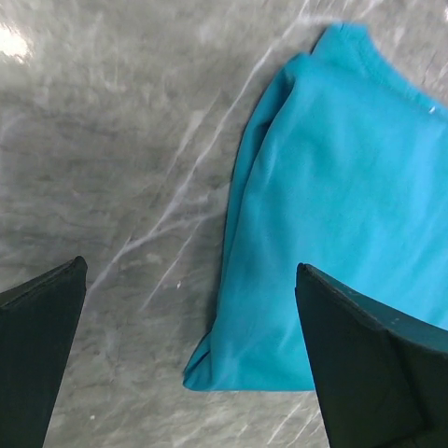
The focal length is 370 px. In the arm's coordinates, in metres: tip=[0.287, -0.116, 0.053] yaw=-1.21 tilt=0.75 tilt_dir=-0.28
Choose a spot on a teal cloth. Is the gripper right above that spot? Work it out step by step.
Teal cloth: at (364, 182)
Where the gripper would land: (151, 238)
Error right in the picture ≈ 0.119 m
Error up in the picture ≈ 0.024 m
Picture right, in the arm's axes = (cos(yaw), sin(yaw)) = (cos(-1.21), sin(-1.21)) = (0.353, -0.936)
Picture up, in the arm's axes = (-sin(yaw), cos(yaw)) = (0.936, 0.353)
Move = error right * picture right + error up * picture up = 0.119 * (0.353, -0.936) + 0.024 * (0.936, 0.353) = (0.064, -0.103) m
Goal = tip + move = (0.287, -0.116) + (0.064, -0.103) = (0.351, -0.219) m
Distance to move = sqrt(0.064^2 + (-0.103)^2) = 0.121 m
Lined up (within 0.02 m)? 0.121 >= 0.02, so no
